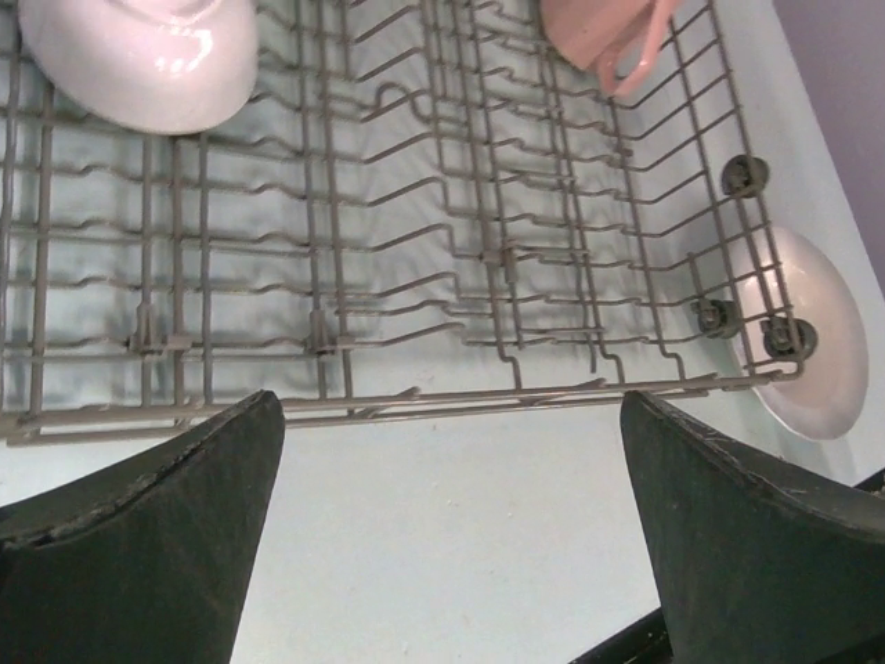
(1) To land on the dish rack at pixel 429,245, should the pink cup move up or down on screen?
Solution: down
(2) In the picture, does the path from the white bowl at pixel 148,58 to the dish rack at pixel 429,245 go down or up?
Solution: down
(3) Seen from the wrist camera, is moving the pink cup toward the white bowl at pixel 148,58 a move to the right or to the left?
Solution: left
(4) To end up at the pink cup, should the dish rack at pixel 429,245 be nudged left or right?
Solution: right
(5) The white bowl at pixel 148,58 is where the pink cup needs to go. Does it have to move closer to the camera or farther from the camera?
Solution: closer
